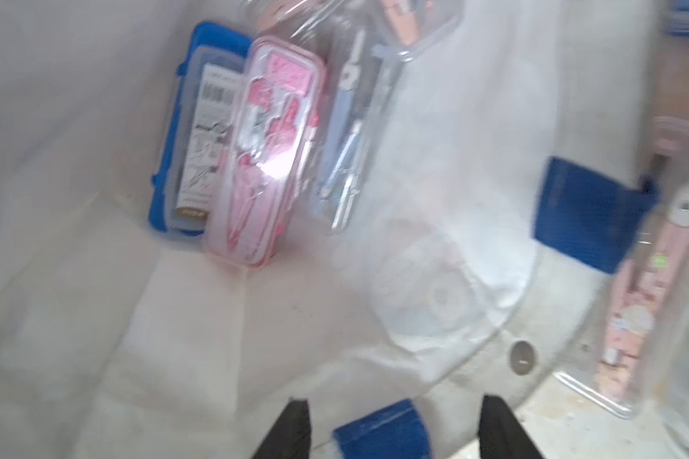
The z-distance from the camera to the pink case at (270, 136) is 27.6 centimeters.
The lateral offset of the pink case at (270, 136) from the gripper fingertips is 7.8 centimeters to the left.
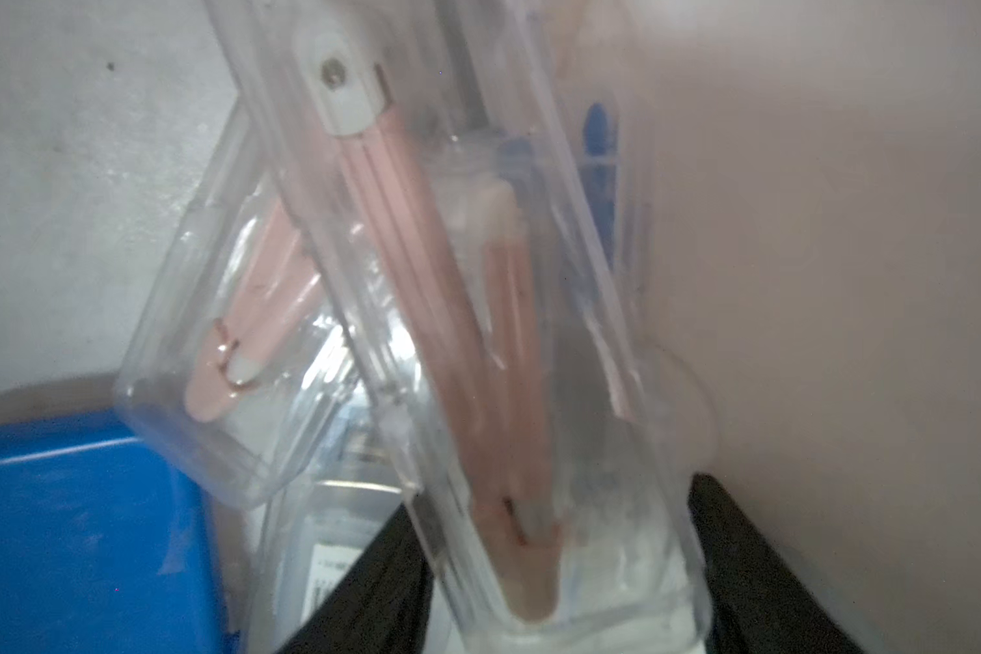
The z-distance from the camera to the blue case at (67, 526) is 10.9 centimeters.
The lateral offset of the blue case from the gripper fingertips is 12.2 centimeters to the left.
